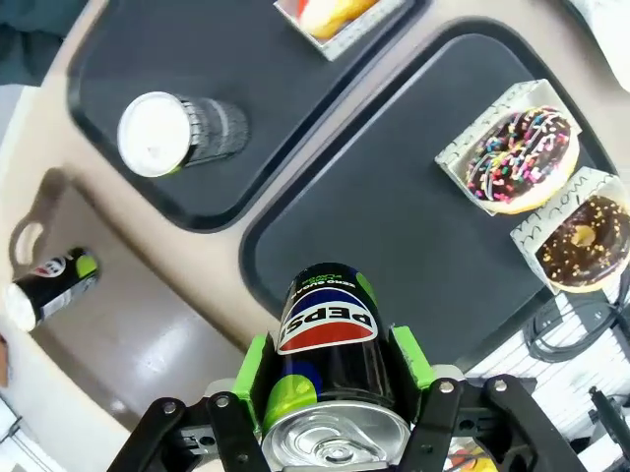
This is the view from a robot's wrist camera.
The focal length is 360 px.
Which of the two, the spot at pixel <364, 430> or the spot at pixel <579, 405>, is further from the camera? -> The spot at pixel <579, 405>.
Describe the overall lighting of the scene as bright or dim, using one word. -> Bright
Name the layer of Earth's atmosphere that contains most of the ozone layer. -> The stratosphere
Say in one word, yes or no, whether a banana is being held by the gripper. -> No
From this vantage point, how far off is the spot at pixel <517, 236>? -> Approx. 11.3 inches.
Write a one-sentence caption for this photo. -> A robotic gripper holds a soda can above a table set with dark trays, more cans and doughnuts.
